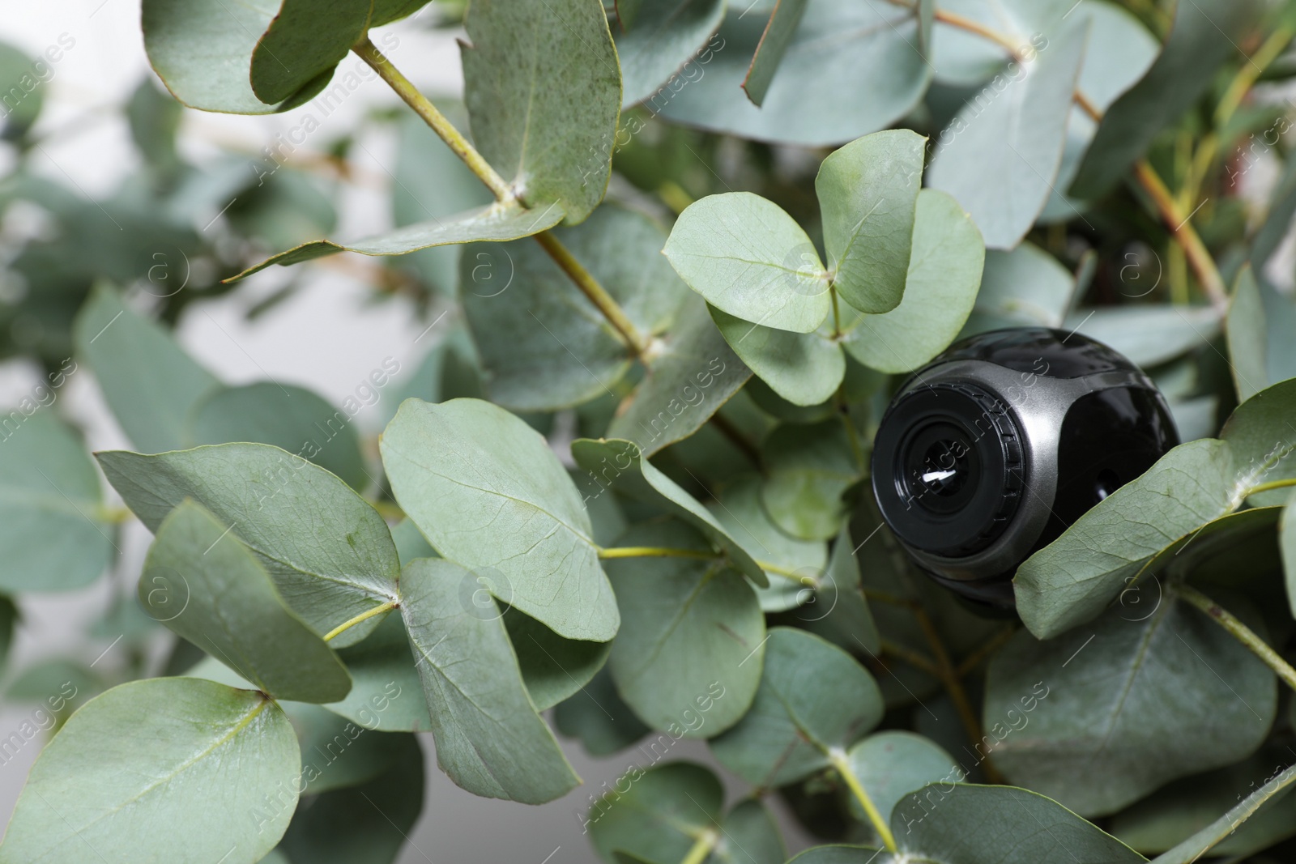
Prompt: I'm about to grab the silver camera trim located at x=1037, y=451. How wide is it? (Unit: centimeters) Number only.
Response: 2.7

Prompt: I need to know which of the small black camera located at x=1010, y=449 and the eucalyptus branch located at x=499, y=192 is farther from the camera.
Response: eucalyptus branch

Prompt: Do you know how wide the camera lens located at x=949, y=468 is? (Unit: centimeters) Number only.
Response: 2.2

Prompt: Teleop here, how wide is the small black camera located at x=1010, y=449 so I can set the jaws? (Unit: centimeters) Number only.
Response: 3.7

